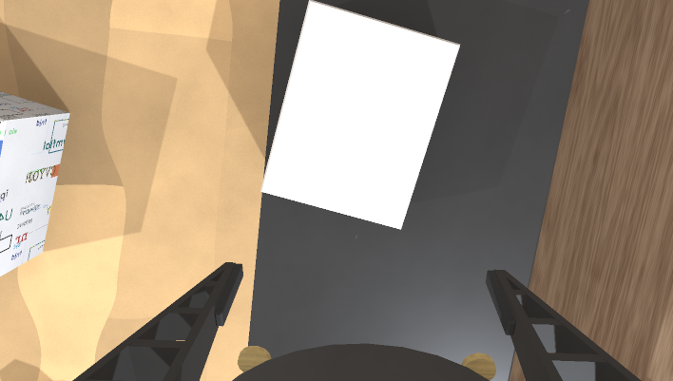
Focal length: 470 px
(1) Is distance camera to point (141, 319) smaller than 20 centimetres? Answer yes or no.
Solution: no
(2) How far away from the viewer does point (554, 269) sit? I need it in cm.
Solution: 68.2
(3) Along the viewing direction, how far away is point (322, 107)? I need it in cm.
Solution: 22.7
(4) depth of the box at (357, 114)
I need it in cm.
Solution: 22.7
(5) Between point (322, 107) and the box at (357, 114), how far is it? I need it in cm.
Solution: 1.7
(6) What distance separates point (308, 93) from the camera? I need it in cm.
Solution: 22.5
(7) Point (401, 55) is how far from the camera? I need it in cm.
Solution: 22.1
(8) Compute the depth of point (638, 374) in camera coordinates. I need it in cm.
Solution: 48.6
